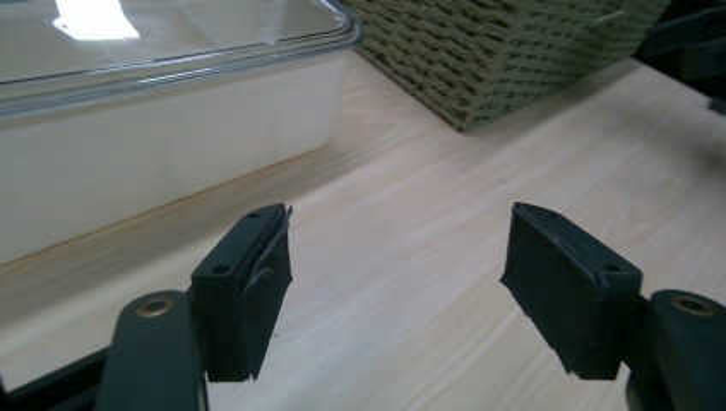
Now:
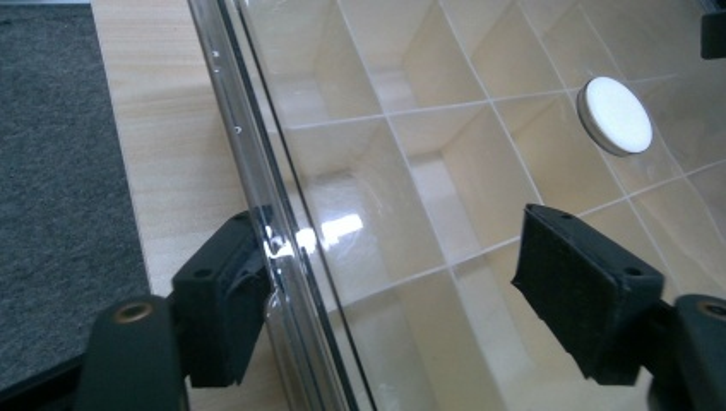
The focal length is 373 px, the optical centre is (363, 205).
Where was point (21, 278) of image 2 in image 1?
out of view
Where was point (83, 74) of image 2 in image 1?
out of view
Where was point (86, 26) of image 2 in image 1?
out of view
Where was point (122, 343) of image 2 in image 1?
on the gripper
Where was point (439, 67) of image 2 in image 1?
out of view
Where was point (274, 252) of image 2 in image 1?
moved
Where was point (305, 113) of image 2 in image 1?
out of view
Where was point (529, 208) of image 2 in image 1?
on the gripper
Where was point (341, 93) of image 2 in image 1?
out of view
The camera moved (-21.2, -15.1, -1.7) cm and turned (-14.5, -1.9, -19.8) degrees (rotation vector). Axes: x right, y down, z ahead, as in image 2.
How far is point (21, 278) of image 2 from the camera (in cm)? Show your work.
Match in image 1: out of view, so can't triangulate
Depth ≈ 64.7 cm
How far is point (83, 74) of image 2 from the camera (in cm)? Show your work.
Match in image 1: out of view, so can't triangulate
Depth ≈ 80.0 cm
